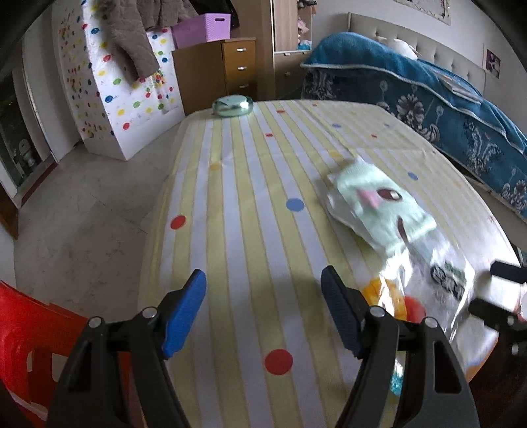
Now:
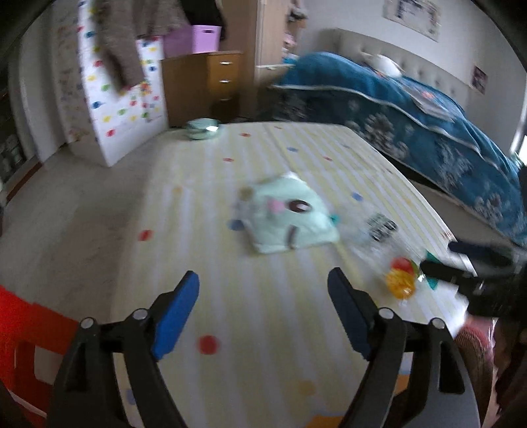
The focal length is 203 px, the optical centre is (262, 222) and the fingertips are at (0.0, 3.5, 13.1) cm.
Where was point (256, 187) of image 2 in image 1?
[312, 161]
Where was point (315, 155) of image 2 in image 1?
[361, 133]
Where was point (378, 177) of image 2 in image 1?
[426, 158]
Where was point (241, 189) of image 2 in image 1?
[293, 164]
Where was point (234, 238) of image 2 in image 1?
[295, 220]
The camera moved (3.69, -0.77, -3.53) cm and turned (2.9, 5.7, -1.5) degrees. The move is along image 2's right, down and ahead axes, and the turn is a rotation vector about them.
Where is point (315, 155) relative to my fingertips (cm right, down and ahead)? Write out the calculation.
In image 1: (361, 133)
Lens distortion: too large to triangulate
Estimated depth ≈ 30.6 cm
Right of the camera ≈ 8.5 cm
Down from the camera ≈ -10.7 cm
From the fingertips = (right, down, depth) − fingertips = (8.5, -10.7, 30.6) − (0.0, 3.5, 13.1) = (8.5, -14.2, 17.5) cm
Is that point where the fingertips would close? no
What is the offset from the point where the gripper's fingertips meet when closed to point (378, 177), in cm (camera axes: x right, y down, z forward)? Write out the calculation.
In image 1: (426, 158)
Lens distortion: too large to triangulate
Estimated depth ≈ 28.2 cm
Right of the camera ≈ 18.5 cm
Down from the camera ≈ -7.2 cm
From the fingertips = (right, down, depth) − fingertips = (18.5, -7.2, 28.2) − (0.0, 3.5, 13.1) = (18.5, -10.7, 15.1) cm
Is that point where the fingertips would close? no
